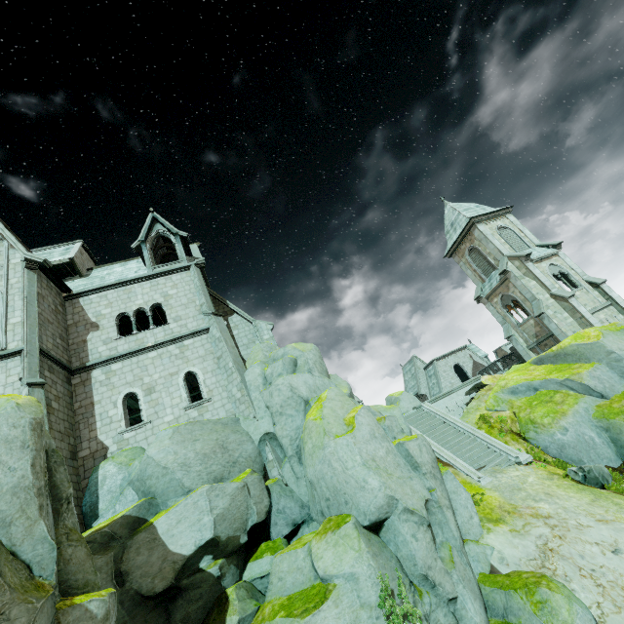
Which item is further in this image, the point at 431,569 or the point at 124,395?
the point at 124,395

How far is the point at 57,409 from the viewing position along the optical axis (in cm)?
1445

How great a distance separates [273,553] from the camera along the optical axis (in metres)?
11.5

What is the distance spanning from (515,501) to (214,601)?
39.4ft

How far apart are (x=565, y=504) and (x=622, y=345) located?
451 inches

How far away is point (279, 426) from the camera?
48.3ft

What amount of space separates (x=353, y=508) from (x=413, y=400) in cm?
2348

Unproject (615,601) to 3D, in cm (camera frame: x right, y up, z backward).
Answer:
(861, -819, -884)

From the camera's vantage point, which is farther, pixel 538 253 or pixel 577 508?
pixel 538 253

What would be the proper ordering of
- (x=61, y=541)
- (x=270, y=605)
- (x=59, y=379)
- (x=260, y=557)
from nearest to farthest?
1. (x=61, y=541)
2. (x=270, y=605)
3. (x=260, y=557)
4. (x=59, y=379)

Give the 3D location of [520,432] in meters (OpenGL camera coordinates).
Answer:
(12.09, -7.00, -18.12)

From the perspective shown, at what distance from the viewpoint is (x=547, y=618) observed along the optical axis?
8.58 m

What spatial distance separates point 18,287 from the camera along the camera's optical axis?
15.8 metres

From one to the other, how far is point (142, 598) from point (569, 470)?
17.4 meters

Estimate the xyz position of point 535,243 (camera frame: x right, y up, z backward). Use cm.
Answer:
(2186, 672, -3048)

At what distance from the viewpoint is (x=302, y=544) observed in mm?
10164

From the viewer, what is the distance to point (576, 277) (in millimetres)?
27594

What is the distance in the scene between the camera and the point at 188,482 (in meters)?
11.7

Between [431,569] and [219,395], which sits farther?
[219,395]

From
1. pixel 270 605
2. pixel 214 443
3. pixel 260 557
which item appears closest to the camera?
pixel 270 605

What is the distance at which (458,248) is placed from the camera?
111ft

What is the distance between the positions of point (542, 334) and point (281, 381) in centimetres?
2501

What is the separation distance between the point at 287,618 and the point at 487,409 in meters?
17.6
